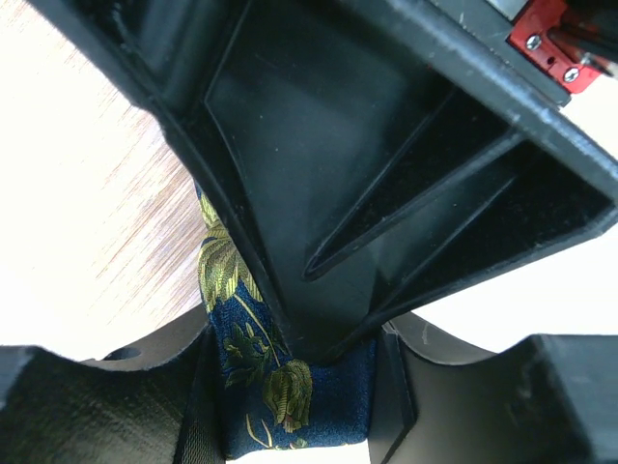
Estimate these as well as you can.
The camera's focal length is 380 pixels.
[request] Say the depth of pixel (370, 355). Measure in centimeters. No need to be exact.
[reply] It's 9 cm away.
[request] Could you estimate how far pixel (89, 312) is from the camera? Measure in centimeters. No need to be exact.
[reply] Approximately 15 cm.
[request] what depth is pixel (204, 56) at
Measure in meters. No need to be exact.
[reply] Pixel (204, 56) sits about 0.04 m away.
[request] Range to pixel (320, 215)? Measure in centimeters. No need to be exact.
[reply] 7 cm from the camera.
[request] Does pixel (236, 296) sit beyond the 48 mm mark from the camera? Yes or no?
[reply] yes
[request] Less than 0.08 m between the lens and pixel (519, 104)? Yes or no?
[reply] yes
